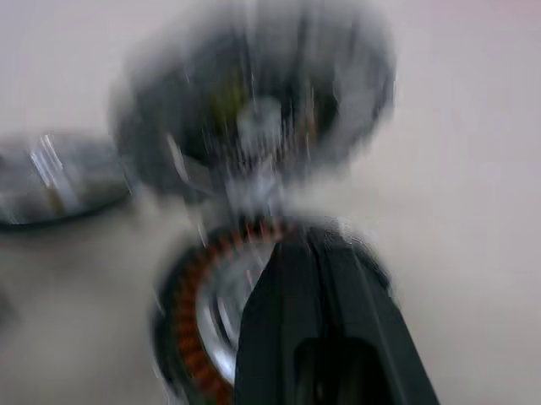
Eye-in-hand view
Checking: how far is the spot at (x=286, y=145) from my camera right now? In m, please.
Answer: ~0.116 m.
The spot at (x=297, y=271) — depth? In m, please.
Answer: ~0.069 m.
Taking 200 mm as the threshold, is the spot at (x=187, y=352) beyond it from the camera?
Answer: No.
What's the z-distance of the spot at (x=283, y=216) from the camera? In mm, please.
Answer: ~137 mm.
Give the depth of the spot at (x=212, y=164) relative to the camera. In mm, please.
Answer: ~117 mm.
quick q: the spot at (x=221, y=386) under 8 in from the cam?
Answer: Yes.
